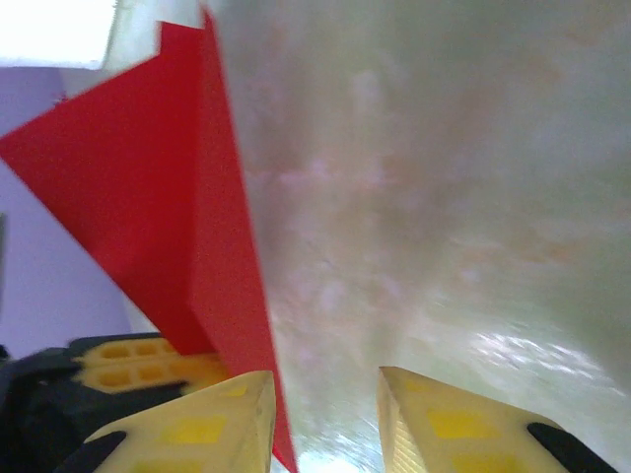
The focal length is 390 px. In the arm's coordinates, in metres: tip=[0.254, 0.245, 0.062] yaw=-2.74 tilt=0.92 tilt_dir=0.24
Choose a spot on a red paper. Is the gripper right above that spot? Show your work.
Red paper: pixel (128, 197)
Going straight down, the gripper lands at: (447, 320)
Error right in the picture ≈ -0.082 m
Error up in the picture ≈ 0.038 m
Picture right, in the arm's axes = (cos(yaw), sin(yaw)) = (cos(-2.74), sin(-2.74)) = (-0.920, -0.391)
Picture up, in the arm's axes = (-sin(yaw), cos(yaw)) = (0.391, -0.920)
Move = error right × picture right + error up × picture up = -0.082 × (-0.920, -0.391) + 0.038 × (0.391, -0.920) = (0.090, -0.003) m
Goal = tip + move = (0.254, 0.245) + (0.090, -0.003) = (0.344, 0.242) m
Distance to move = √(0.090² + (-0.003)²) = 0.090 m
Lined up (within 0.02 m)? 0.090 ≥ 0.02, so no
